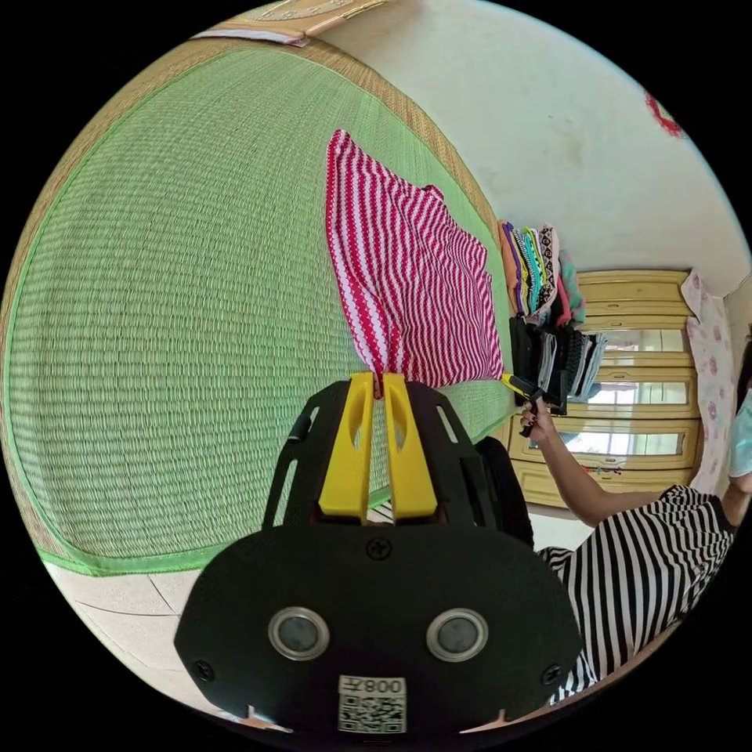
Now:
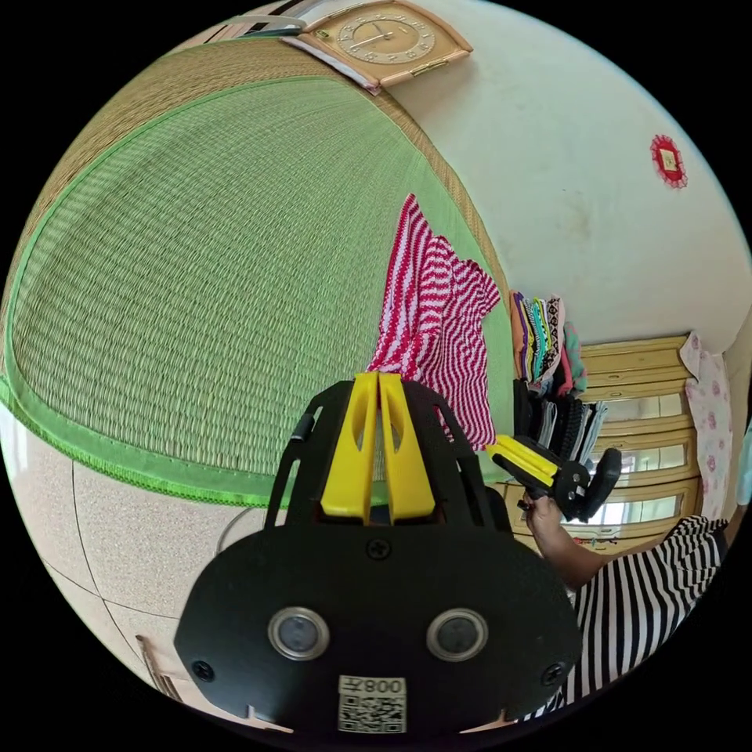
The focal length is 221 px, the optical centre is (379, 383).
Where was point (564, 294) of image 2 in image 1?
[557, 222]
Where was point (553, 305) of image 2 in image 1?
[546, 236]
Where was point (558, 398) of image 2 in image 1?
[557, 329]
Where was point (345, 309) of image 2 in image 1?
[307, 356]
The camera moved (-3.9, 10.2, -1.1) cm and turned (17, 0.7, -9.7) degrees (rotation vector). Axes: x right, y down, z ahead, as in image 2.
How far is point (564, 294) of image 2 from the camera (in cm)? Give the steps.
Same point in image 1: (557, 222)
Lens distortion: too large to triangulate
Depth by eye: about 110.4 cm
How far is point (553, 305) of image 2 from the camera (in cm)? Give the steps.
Same point in image 1: (546, 236)
Lens distortion: too large to triangulate
Depth by eye: about 101.6 cm
